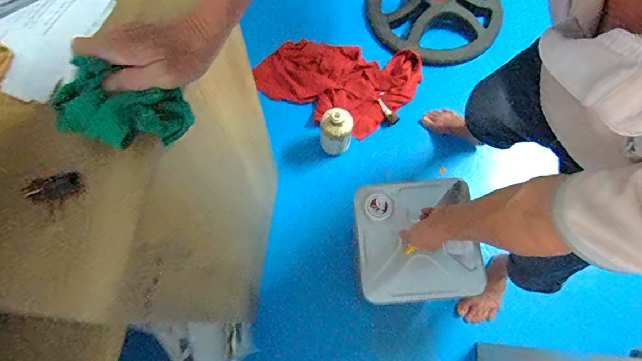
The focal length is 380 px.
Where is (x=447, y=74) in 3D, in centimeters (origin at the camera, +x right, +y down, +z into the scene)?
(45.5, -38.1, 136.2)

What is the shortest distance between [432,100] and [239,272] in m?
0.863

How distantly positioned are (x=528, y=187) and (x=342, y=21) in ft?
3.874

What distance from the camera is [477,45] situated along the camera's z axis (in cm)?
142.1

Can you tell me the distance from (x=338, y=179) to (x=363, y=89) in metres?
0.329

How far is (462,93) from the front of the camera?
132.1cm

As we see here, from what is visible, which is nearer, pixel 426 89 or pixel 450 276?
pixel 450 276

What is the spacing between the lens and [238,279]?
110.3cm

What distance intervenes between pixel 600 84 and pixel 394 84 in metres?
1.191

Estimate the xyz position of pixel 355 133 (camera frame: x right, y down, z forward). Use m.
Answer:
(0.118, -0.161, 1.290)

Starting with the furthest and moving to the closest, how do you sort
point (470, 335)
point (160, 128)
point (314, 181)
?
1. point (314, 181)
2. point (470, 335)
3. point (160, 128)

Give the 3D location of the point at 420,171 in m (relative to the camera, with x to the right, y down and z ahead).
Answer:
(0.339, -0.031, 1.286)

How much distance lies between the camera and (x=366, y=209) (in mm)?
790

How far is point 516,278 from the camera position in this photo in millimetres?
830

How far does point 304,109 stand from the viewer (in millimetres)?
1318

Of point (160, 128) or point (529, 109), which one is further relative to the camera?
point (529, 109)

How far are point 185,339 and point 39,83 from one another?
77.2cm

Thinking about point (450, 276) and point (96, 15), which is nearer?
point (96, 15)

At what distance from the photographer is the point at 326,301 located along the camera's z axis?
121.2 cm

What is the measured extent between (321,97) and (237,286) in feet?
2.241

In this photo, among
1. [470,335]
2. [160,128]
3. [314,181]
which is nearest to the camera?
[160,128]

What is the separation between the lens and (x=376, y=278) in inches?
30.00

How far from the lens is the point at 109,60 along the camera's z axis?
33.9 centimetres
